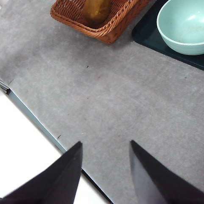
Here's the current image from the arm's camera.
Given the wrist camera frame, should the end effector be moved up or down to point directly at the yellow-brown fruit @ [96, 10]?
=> Up
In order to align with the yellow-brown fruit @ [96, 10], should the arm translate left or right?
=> Left
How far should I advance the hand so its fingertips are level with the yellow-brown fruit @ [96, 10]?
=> Roughly 13.5 inches
